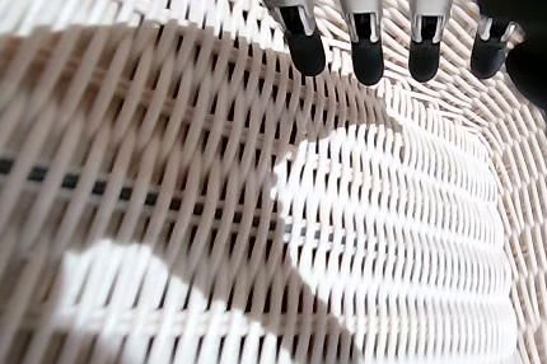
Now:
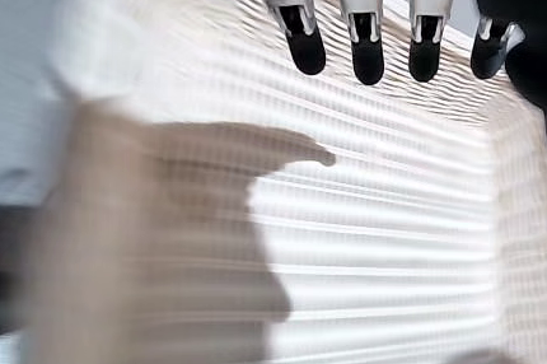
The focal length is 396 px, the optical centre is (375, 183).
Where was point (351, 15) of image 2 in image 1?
on the gripper
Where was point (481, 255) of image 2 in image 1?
[485, 320]
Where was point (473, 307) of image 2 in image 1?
out of view
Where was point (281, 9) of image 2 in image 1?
on the gripper
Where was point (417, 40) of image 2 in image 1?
on the gripper
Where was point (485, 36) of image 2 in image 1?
on the gripper
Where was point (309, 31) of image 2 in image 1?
on the gripper
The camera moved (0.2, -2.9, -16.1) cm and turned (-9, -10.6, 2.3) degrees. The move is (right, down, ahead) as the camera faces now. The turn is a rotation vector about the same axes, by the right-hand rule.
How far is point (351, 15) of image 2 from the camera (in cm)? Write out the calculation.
Match in image 1: it moves with the camera, so can't triangulate
Depth by eye ≈ 13.7 cm
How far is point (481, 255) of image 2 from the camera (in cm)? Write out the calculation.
Match in image 1: (485, 320)
Lens distortion: small
Without the rotation = (485, 320) rotated by (9, 10.6, -2.3) degrees = (567, 254)
Parallax in x = 567 - 481 = 86 px
Pixels from centre = 567 - 375 = 192 px
Depth = (focal length × move right - pixels from centre × move ahead) / parallax = (396 × 0.2 - 192 × (-16.1)) / 86 = (79.2 - (-3091.2)) / 86 = 3170.4 / 86 = 36.9 cm
